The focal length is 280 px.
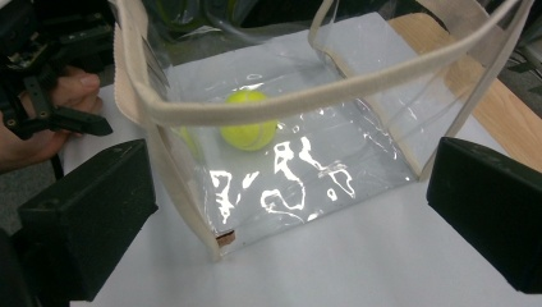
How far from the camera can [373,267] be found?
0.272m

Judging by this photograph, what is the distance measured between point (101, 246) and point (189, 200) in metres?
0.093

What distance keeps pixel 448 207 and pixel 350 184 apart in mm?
234

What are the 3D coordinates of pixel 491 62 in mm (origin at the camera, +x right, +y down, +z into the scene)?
(163, -67, 204)

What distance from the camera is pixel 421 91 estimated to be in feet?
1.227

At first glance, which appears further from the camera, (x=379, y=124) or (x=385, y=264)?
(x=379, y=124)

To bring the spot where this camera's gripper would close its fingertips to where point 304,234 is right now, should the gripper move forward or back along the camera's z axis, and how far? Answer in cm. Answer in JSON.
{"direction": "forward", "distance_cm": 17.6}

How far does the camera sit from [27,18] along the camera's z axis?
0.805 feet

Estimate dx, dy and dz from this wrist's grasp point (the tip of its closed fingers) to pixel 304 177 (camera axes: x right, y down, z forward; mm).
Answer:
(30, 21, 206)

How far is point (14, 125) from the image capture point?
22.0 cm

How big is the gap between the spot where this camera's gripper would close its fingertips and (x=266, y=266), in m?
0.193

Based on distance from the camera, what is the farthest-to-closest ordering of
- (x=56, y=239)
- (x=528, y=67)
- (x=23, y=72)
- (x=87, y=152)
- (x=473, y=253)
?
1. (x=528, y=67)
2. (x=87, y=152)
3. (x=473, y=253)
4. (x=23, y=72)
5. (x=56, y=239)

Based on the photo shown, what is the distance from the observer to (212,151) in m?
0.338

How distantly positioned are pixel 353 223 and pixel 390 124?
139 mm

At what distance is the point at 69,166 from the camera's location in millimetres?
329

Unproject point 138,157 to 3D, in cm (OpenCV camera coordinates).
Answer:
(-3.8, 0.1, 7.9)

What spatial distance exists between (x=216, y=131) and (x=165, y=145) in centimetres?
22.9

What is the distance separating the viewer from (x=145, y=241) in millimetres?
286

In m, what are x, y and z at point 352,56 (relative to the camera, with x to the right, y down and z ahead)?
(0.121, -0.143, 0.411)

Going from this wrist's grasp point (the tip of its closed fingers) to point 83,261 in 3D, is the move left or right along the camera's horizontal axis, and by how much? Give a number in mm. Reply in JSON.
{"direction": "left", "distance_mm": 48}

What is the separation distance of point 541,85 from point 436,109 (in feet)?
4.621

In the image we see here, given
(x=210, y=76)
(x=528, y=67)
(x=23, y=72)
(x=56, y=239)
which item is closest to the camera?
(x=56, y=239)

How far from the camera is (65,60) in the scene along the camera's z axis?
269 millimetres

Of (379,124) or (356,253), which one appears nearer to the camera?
(356,253)

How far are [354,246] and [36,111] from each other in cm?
31.2

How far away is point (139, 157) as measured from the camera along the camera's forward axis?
0.079m

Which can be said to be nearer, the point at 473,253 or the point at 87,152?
the point at 473,253
